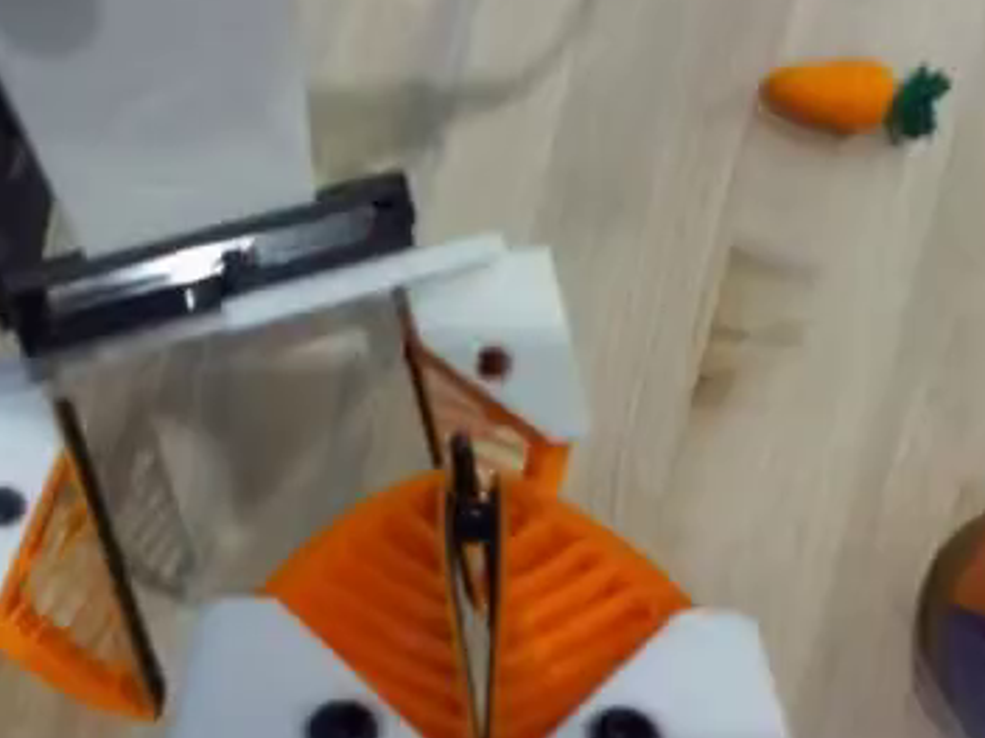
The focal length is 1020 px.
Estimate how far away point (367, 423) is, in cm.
44.8
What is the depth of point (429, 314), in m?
0.268
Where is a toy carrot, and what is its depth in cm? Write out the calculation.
Location: (840, 93)
Endpoints: (765, 83), (934, 107)
Span in the image = √((934 − 765)² + (107 − 83)²) = 171 px
True span ≈ 7.4 cm
Distance from the camera = focal length × true span / span in the image = 1020 × 7.4 / 171 = 44.1 cm
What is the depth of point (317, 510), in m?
0.449
